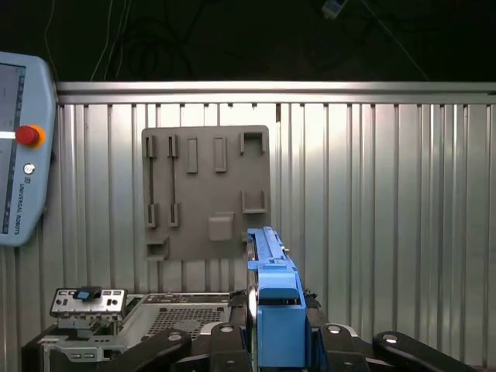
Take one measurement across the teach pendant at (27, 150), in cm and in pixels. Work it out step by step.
Physical span ≈ 28.8 cm
Edges: (27, 55), (27, 241)
Span in pixels = 241 - 55 = 186 px
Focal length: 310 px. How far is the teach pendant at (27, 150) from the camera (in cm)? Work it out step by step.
Depth = focal length · physical span / span in pixels = 310 · 28.8 / 186 = 48.0 cm
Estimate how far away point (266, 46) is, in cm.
133.0
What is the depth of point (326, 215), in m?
0.517
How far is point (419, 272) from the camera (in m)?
0.523
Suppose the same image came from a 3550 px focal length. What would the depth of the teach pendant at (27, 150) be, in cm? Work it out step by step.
Depth = focal length · physical span / span in pixels = 3550 · 28.8 / 186 = 549.7 cm
